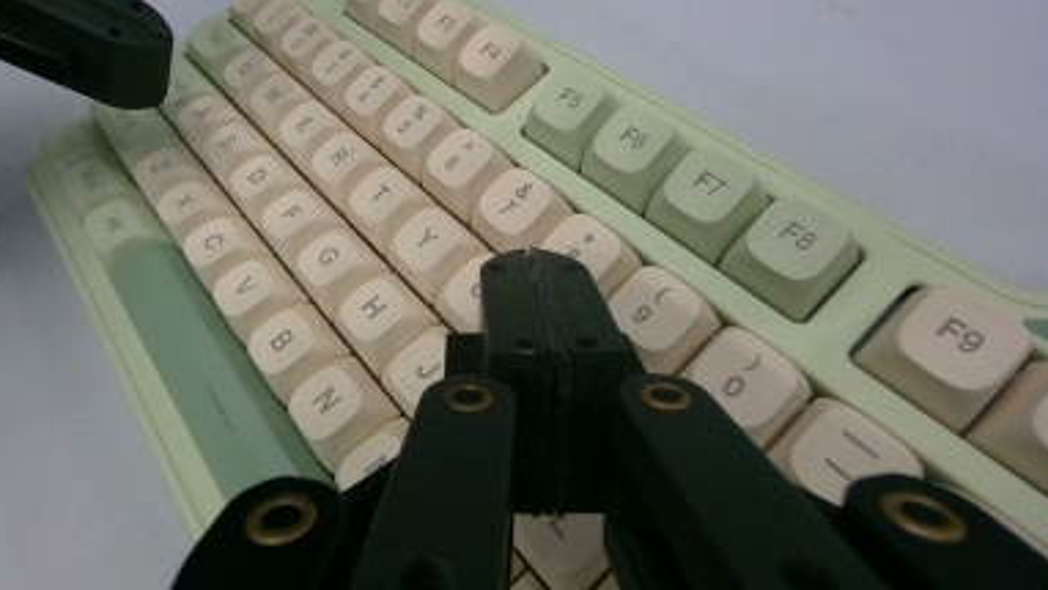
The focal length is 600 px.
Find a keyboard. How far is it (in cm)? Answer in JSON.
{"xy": [382, 141], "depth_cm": 15.3}
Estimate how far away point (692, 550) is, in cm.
4.9
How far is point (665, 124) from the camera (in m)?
0.125
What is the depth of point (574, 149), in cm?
13.5
